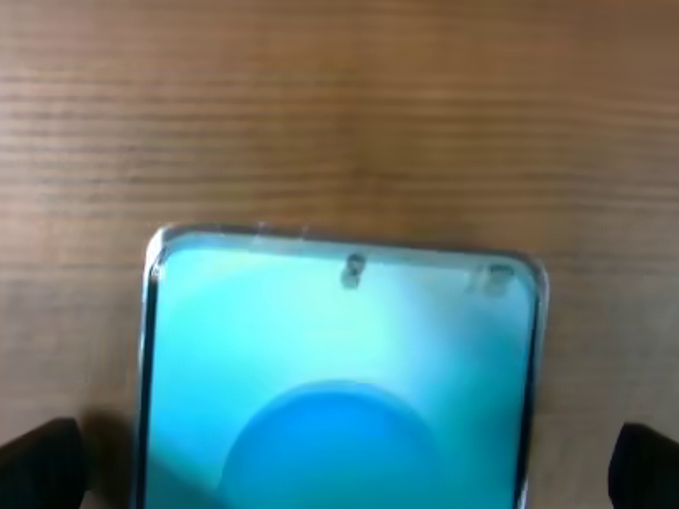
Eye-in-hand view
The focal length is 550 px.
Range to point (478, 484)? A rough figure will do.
0.10 m
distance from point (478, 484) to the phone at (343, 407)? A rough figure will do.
0.03 m
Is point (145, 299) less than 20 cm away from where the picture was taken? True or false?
true
